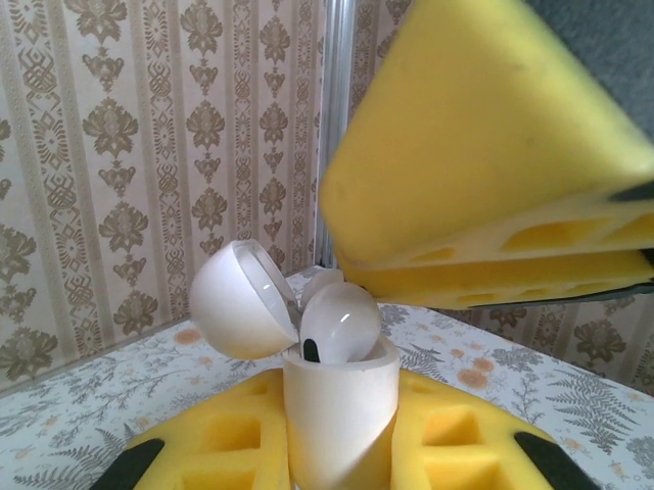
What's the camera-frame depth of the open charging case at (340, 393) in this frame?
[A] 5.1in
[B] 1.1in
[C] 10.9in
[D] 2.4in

[D] 2.4in

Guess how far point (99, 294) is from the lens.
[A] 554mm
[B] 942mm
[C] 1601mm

[A] 554mm

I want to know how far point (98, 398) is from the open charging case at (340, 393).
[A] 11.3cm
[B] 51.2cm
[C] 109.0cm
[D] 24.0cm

[B] 51.2cm

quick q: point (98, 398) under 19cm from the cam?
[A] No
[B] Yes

[A] No

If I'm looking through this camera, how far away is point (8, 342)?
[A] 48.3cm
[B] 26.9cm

[A] 48.3cm

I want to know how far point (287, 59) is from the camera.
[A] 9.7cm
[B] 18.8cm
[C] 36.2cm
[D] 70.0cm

[D] 70.0cm

